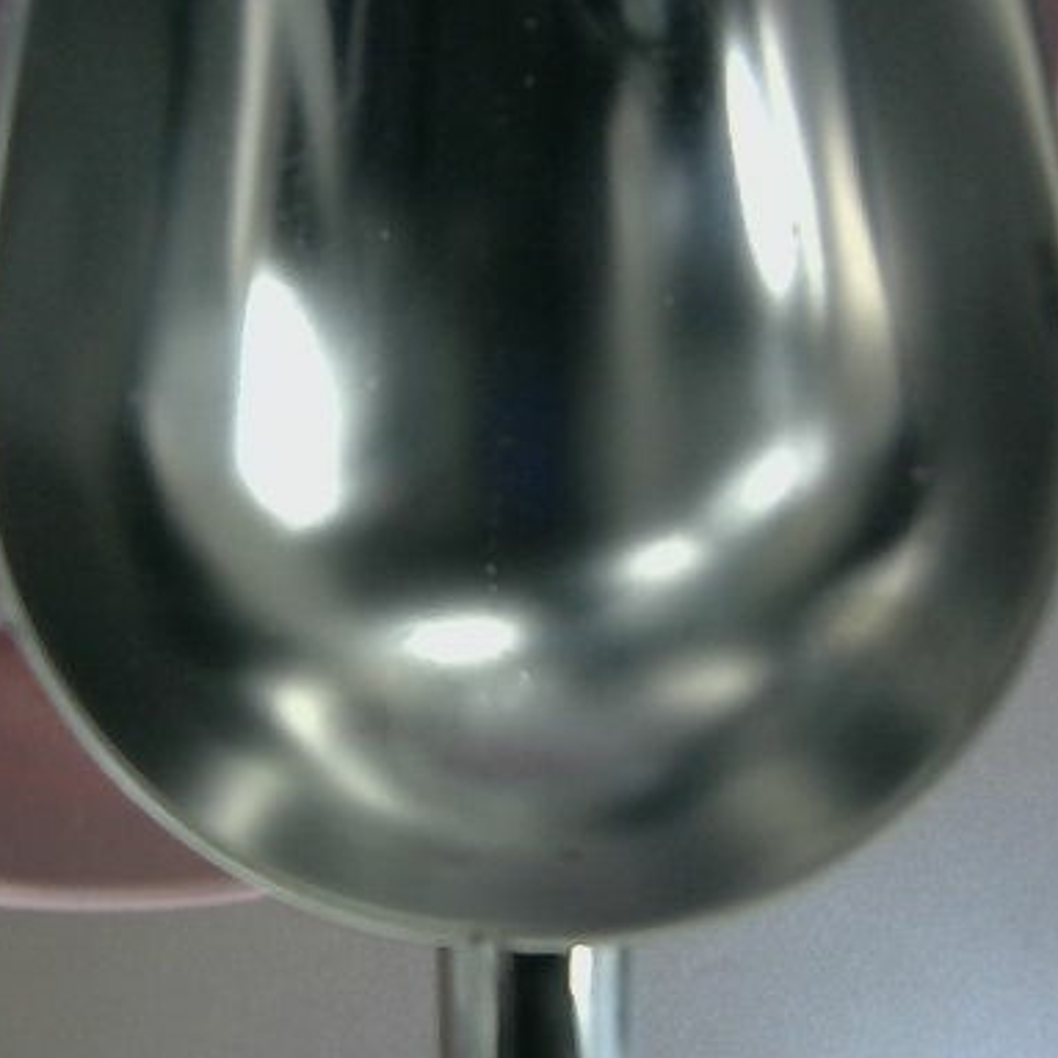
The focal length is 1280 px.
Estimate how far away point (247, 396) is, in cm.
12.7
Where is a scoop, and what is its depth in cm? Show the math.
Pixel: (529, 410)
Opposite edges: (6, 574), (1051, 574)
Span in the image = 1051 − 6 = 1045 px
Actual span ≈ 10.4 cm
Depth = focal length × actual span ÷ span in the image = 1280 × 10.4 ÷ 1045 = 12.7 cm
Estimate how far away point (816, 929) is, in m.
0.295
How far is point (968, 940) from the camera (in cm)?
30.3
